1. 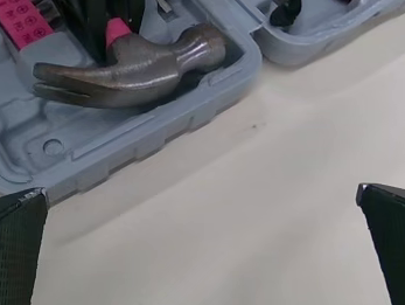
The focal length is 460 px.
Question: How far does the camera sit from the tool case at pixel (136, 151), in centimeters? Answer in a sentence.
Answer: The tool case at pixel (136, 151) has a depth from the camera of 17.6 centimeters.

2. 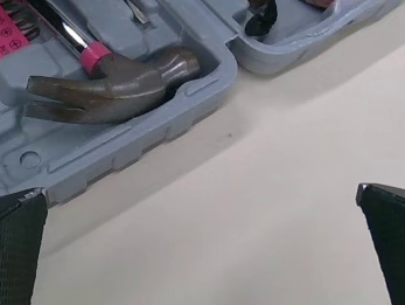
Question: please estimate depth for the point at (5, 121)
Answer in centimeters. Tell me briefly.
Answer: The depth at the point at (5, 121) is 17.7 centimeters.

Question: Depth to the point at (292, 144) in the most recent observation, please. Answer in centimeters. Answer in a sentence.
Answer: From the lens, the point at (292, 144) in the most recent observation is about 19.8 centimeters away.

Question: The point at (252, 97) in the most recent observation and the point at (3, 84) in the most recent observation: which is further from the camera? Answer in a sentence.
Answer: Of the point at (252, 97) in the most recent observation and the point at (3, 84) in the most recent observation, the one farther from the camera is the point at (252, 97) in the most recent observation.

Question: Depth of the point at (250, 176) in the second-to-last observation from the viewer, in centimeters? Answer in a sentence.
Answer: Measured from the camera, the point at (250, 176) in the second-to-last observation is 18.5 centimeters away.

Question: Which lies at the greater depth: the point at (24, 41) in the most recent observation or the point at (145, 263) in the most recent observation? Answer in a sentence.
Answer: Of the point at (24, 41) in the most recent observation and the point at (145, 263) in the most recent observation, the more remote from the camera is the point at (24, 41) in the most recent observation.

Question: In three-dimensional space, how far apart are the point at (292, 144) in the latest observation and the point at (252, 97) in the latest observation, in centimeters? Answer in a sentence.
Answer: From the point at (292, 144) in the latest observation to the point at (252, 97) in the latest observation it is 2.8 centimeters.

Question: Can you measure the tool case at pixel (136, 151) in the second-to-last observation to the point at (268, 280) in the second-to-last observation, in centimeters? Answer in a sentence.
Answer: The Euclidean distance from the tool case at pixel (136, 151) in the second-to-last observation to the point at (268, 280) in the second-to-last observation measures 6.8 centimeters.

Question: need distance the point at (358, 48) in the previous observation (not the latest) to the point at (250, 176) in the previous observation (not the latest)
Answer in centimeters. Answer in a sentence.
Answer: Taking depth into account, the point at (358, 48) in the previous observation (not the latest) and the point at (250, 176) in the previous observation (not the latest) are 8.9 centimeters apart.

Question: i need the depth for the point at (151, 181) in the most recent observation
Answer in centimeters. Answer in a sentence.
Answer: The estimated depth of the point at (151, 181) in the most recent observation from the camera is 18.1 centimeters.

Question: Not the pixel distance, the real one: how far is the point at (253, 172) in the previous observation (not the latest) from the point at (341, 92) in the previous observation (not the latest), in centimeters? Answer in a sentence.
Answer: The distance of the point at (253, 172) in the previous observation (not the latest) from the point at (341, 92) in the previous observation (not the latest) is about 5.9 centimeters.

